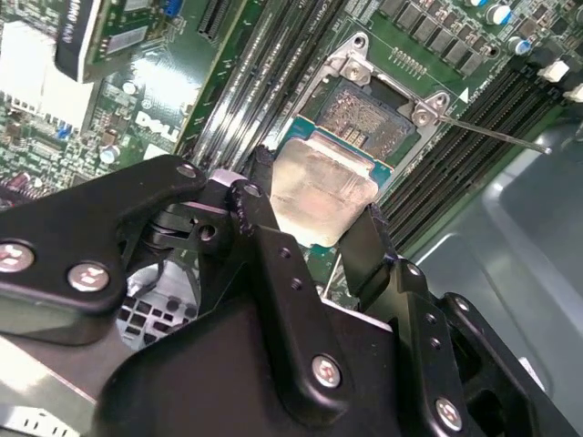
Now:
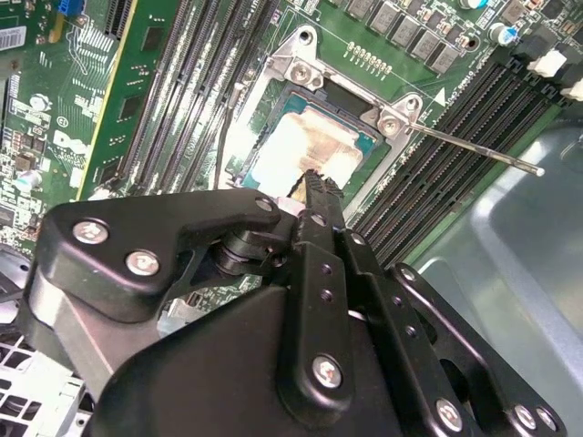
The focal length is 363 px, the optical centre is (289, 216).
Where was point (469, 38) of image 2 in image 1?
[491, 48]
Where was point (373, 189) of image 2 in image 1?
[403, 172]
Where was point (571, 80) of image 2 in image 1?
[572, 85]
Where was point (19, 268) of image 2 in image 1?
hidden
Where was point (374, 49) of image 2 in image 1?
[414, 54]
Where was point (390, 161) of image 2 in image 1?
[419, 148]
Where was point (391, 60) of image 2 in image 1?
[426, 63]
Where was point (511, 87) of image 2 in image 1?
[523, 89]
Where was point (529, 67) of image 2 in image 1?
[539, 73]
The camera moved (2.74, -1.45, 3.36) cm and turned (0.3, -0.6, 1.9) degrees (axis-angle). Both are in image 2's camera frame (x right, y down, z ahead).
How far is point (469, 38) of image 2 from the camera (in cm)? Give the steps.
In image 1: (491, 48)
Lens distortion: small
With the camera's turn undone = (491, 48) rotated by (-0.3, 0.6, -1.9) degrees = (490, 43)
Parallax in x = 490 - 469 = 21 px
Pixels from centre = 490 - 289 = 201 px
Depth = (focal length × move right - pixels from centre × move ahead) / parallax = (363 × 2.74 - 201 × 3.36) / 21 = (994.62 - 675.36) / 21 = 319.26 / 21 = 15.2 cm
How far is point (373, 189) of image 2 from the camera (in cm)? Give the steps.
In image 1: (403, 172)
Lens distortion: small
With the camera's turn undone = (403, 172) rotated by (-0.3, 0.6, -1.9) degrees = (406, 170)
Parallax in x = 406 - 373 = 33 px
Pixels from centre = 406 - 289 = 117 px
Depth = (focal length × move right - pixels from centre × move ahead) / parallax = (363 × 2.74 - 117 × 3.36) / 33 = (994.62 - 393.12) / 33 = 601.5 / 33 = 18.2 cm
